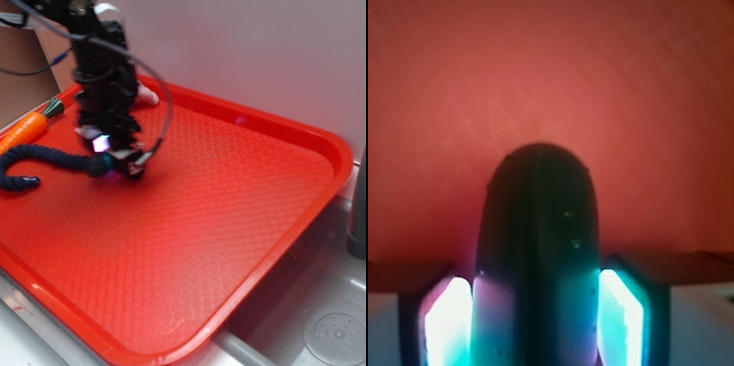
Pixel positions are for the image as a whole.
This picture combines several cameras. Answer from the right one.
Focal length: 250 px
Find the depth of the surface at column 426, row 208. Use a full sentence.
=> From the look of it, the surface at column 426, row 208 is 2.9 inches from the camera.
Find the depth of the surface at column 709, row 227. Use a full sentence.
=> From the look of it, the surface at column 709, row 227 is 3.5 inches from the camera.
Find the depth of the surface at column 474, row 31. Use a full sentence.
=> From the look of it, the surface at column 474, row 31 is 2.9 inches from the camera.
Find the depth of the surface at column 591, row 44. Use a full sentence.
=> From the look of it, the surface at column 591, row 44 is 3.2 inches from the camera.
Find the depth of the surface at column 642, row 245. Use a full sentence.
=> From the look of it, the surface at column 642, row 245 is 3.3 inches from the camera.
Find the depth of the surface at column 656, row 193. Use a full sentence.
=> From the look of it, the surface at column 656, row 193 is 3.3 inches from the camera.
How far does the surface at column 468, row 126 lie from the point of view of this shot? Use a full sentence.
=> The distance between the lens and the surface at column 468, row 126 is 3.0 inches.
